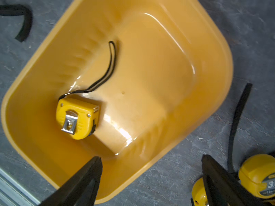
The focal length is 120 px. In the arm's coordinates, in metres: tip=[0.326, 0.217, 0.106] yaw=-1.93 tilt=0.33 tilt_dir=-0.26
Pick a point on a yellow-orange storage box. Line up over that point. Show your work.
Yellow-orange storage box: pixel (148, 71)
Going straight down, the gripper lands at: (153, 126)
Error right in the picture ≈ -0.007 m
Error up in the picture ≈ 0.079 m
Picture right, in the arm's axes = (cos(yaw), sin(yaw)) = (cos(-1.93), sin(-1.93)) = (-0.352, -0.936)
Picture up, in the arm's axes = (-sin(yaw), cos(yaw)) = (0.936, -0.352)
Move = error right × picture right + error up × picture up = -0.007 × (-0.352, -0.936) + 0.079 × (0.936, -0.352) = (0.076, -0.021) m
Target = tip + move = (0.326, 0.217) + (0.076, -0.021) = (0.402, 0.196) m
Length of the move = √(0.076² + (-0.021)²) = 0.079 m
Already lined up (within 0.02 m)? 0.079 ≥ 0.02, so no
